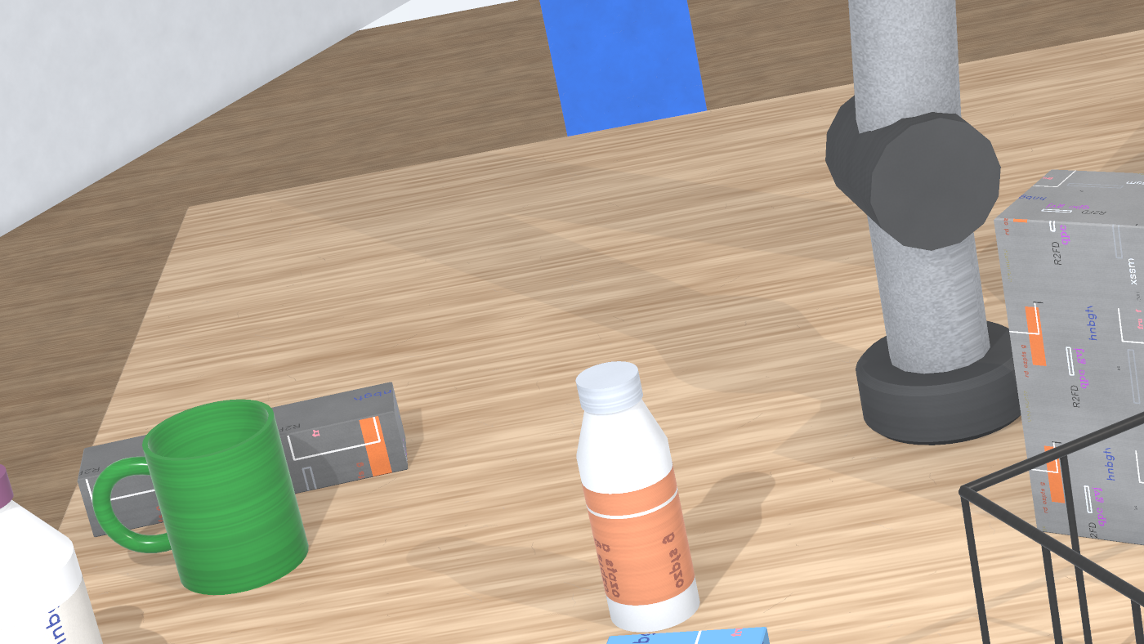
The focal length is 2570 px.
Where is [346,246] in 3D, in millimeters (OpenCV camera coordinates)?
(-161, -54, 1836)

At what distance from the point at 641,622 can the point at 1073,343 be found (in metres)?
0.24

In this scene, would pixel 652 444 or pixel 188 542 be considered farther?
pixel 188 542

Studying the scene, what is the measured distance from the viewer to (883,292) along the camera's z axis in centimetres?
136.7

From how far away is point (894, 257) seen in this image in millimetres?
1348

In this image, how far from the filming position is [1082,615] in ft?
3.55

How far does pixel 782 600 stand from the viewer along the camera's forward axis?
4.088ft

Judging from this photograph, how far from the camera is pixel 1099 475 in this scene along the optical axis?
1224 mm

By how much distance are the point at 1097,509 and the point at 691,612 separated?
0.20 metres

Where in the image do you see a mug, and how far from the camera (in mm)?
(215,498), 1345 mm

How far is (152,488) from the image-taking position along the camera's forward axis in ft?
4.78

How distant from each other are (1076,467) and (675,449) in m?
0.27

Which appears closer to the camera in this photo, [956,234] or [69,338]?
[956,234]

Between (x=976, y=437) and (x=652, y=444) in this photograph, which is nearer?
(x=652, y=444)

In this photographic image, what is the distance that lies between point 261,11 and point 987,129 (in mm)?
3788

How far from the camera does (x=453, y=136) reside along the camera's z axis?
4863 millimetres

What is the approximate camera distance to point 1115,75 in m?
1.85

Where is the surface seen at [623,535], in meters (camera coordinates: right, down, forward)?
(0.025, 0.102, 1.223)
